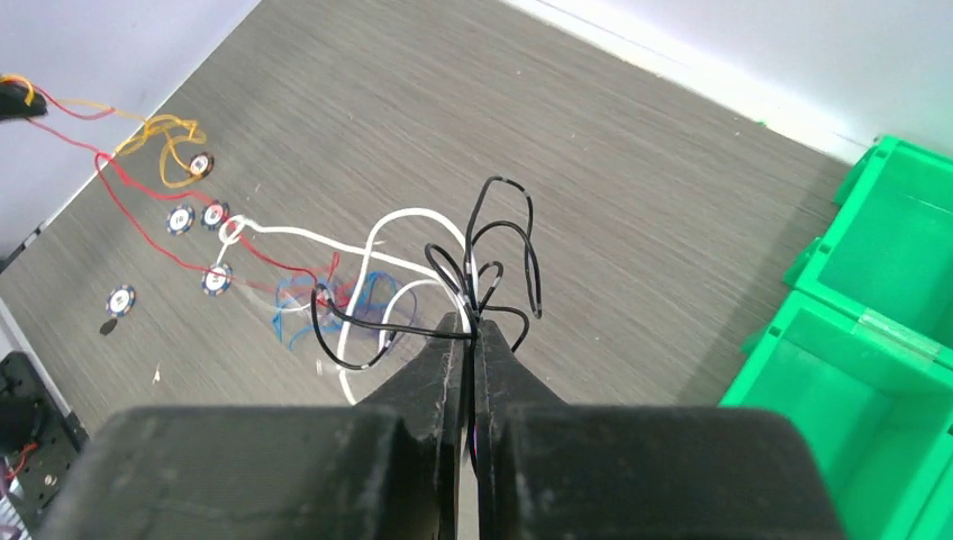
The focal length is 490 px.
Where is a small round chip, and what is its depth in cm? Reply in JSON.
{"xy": [216, 278], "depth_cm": 57.0}
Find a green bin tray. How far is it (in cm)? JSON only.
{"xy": [864, 398], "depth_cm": 37.9}
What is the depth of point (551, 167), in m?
0.512
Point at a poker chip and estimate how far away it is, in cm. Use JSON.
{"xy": [120, 300], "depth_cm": 59.3}
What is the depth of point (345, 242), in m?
0.543
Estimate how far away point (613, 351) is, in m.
0.439
